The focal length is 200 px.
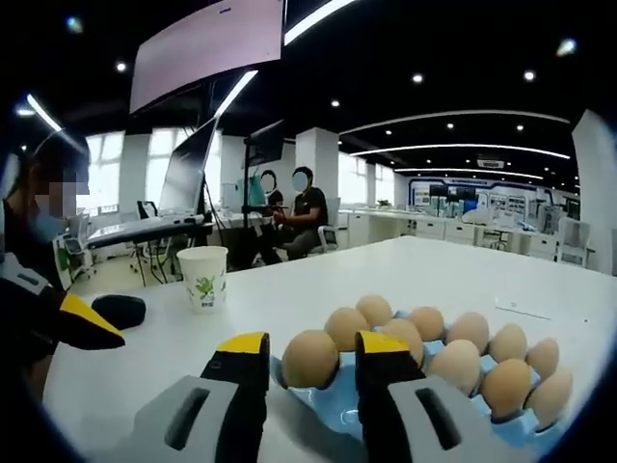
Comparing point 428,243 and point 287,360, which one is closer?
point 287,360

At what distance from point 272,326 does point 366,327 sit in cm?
12.8

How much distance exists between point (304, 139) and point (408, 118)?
7.625ft

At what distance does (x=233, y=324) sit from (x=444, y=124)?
493.2 cm

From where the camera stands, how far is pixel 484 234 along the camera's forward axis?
193.7 centimetres

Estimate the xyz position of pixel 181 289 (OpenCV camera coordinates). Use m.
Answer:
(-0.232, 0.090, 0.303)

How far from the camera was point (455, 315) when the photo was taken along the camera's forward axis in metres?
0.222

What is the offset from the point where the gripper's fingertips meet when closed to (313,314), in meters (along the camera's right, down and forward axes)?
(-0.008, 0.045, 0.130)

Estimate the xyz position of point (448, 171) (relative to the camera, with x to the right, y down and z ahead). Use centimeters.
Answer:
(428.1, -214.1, 505.0)

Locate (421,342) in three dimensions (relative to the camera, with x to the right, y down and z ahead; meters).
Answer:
(0.079, 0.074, 0.117)

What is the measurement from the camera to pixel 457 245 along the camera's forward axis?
69.8 cm

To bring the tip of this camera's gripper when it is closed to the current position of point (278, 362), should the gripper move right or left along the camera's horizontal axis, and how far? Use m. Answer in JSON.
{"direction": "left", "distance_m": 0.037}

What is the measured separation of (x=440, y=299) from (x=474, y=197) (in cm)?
551.7

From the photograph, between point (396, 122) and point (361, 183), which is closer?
point (396, 122)

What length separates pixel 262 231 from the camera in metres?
2.004

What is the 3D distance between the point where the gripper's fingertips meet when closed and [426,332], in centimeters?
8.8

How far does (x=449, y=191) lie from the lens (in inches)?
177.20

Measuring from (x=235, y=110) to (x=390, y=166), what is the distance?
4.699m

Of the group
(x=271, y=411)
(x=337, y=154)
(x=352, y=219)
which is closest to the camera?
(x=271, y=411)

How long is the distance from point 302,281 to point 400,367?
321 millimetres

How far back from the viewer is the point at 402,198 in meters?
5.760

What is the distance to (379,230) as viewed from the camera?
3185mm

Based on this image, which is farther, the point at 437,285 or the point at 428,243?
the point at 428,243

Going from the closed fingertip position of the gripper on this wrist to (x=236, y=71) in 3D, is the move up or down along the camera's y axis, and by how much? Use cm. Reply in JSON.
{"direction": "up", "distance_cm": 51.0}

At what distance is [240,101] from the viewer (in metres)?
3.010

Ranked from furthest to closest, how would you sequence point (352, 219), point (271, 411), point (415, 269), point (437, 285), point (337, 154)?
point (337, 154) → point (352, 219) → point (415, 269) → point (437, 285) → point (271, 411)

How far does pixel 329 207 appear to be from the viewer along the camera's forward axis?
2.124m
